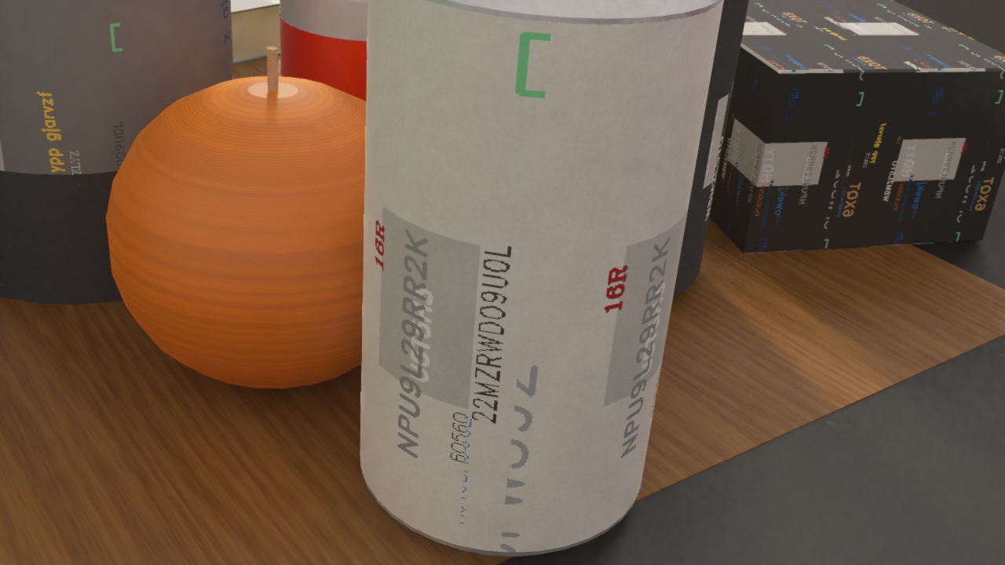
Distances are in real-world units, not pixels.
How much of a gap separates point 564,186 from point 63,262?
17.7 centimetres

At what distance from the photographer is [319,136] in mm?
252

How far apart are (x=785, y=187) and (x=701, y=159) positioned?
0.210 ft

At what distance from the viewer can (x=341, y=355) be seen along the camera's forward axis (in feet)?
0.865

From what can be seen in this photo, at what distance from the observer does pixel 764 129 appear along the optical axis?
0.356 meters

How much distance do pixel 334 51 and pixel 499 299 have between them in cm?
15.3

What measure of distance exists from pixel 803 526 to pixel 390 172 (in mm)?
128

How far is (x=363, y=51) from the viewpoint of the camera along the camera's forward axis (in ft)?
1.077

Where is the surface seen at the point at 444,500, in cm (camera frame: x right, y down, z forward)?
(-1.2, 4.5, 22.8)

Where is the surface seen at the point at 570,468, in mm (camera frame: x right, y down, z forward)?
(14, 38, 224)

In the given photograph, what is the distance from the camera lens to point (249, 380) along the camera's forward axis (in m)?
0.264

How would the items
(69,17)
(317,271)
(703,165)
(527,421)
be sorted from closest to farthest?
(527,421)
(317,271)
(69,17)
(703,165)

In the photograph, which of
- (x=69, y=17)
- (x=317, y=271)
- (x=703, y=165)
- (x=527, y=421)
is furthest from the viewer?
(x=703, y=165)

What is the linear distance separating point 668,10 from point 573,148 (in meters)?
0.028

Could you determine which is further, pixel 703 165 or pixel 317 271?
pixel 703 165

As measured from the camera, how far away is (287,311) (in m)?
0.248

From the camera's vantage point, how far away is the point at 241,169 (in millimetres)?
244

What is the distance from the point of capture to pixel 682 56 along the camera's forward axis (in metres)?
0.191

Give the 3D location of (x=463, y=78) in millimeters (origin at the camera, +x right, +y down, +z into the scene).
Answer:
(-7, -34, 186)

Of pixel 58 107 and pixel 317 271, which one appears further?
pixel 58 107

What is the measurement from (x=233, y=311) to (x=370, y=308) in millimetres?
39

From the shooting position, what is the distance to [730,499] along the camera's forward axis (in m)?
0.261

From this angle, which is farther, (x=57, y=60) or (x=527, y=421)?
(x=57, y=60)
